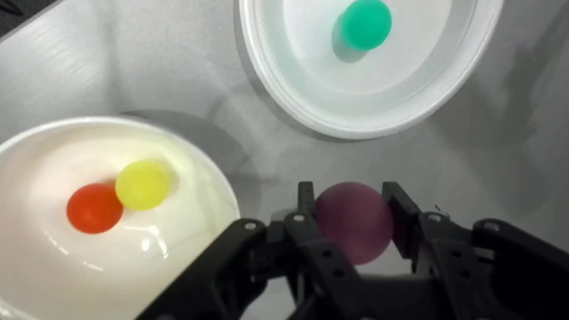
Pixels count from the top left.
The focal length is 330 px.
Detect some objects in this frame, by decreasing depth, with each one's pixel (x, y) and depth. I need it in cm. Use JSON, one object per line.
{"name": "white bowl", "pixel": [431, 47], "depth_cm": 30.4}
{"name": "green ball", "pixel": [366, 24], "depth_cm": 25.8}
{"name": "yellow ball", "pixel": [141, 185], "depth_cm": 24.9}
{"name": "red ball", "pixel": [94, 208], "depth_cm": 24.5}
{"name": "white bowl", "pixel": [50, 270], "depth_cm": 24.3}

